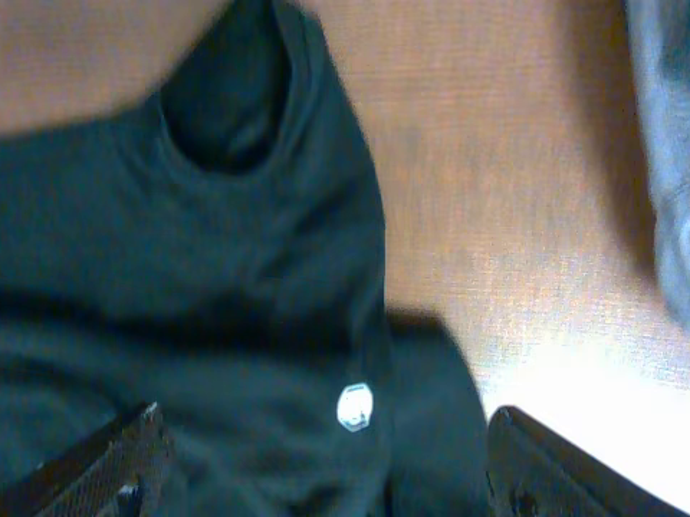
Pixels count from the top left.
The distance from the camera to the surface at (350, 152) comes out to 28.0 cm.
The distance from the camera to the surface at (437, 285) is 28.1 cm.
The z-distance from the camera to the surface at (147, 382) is 30.9 cm.
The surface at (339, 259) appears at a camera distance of 28.3 cm.
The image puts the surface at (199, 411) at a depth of 30.2 cm.
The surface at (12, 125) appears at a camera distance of 31.7 cm.
